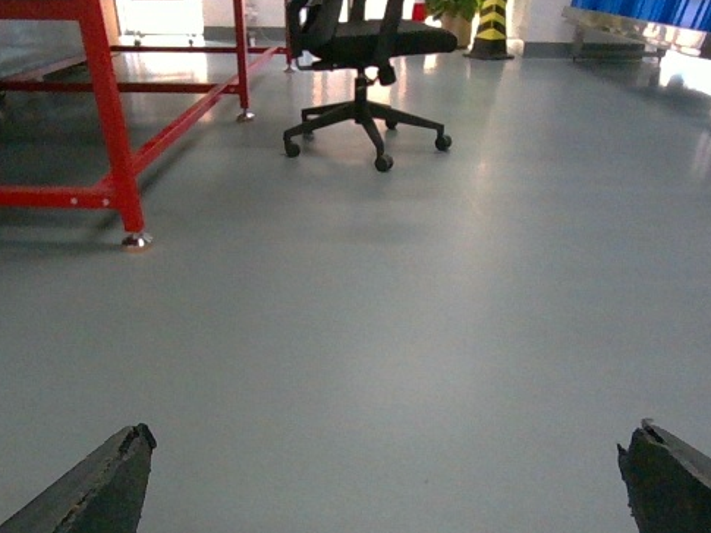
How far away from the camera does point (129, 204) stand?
4.736 feet

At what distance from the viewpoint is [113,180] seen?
141.3 cm

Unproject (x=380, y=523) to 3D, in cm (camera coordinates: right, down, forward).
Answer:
(3.3, 34.6, 76.4)

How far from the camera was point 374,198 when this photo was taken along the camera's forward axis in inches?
72.73

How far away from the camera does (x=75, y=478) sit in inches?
3.20

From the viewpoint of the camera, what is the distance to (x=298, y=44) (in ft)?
6.86

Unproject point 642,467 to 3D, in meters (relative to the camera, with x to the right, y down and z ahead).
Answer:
(0.046, 0.033, 0.094)

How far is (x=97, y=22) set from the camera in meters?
1.24

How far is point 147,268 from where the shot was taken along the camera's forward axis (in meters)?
1.39

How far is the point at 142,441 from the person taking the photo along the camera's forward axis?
0.315ft

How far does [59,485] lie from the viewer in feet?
0.26

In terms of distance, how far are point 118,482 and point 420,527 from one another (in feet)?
2.48

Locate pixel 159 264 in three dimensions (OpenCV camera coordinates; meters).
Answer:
(-0.480, -0.005, 1.408)
